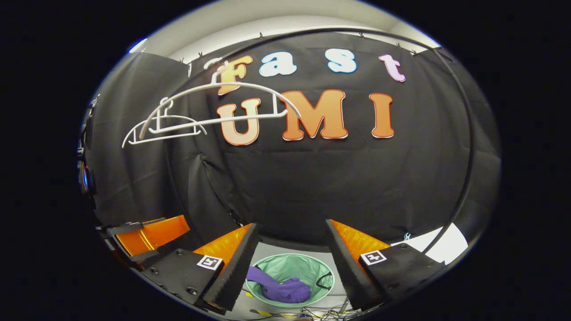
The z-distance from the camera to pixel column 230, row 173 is 102.9 cm.
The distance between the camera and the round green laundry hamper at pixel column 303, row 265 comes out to 52.1 cm.
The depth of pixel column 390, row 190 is 80.1 cm.
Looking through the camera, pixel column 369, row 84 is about 66.4 cm away.
